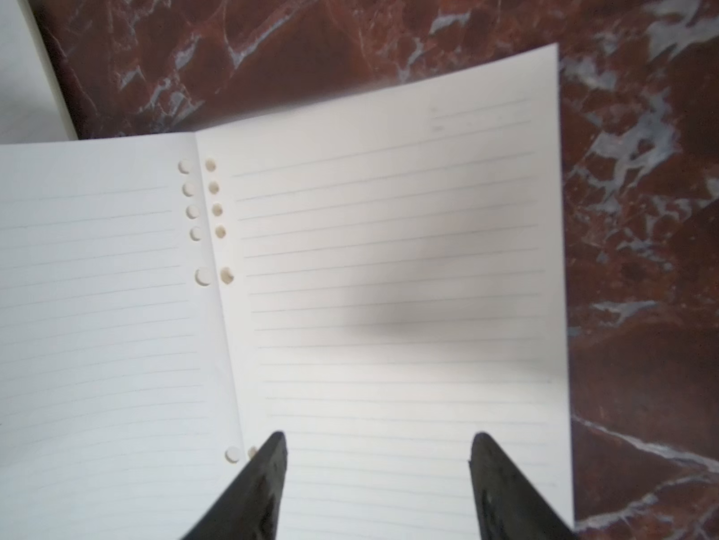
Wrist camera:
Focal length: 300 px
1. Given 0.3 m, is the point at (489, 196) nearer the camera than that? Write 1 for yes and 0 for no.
1
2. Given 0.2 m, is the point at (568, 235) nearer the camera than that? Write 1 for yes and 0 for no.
1
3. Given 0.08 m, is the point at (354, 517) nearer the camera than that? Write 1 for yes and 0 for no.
0
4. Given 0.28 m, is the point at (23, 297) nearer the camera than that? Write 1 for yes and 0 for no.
1
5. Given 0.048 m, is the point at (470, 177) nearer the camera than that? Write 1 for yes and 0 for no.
0
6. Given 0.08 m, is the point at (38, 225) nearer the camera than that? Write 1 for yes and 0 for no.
0
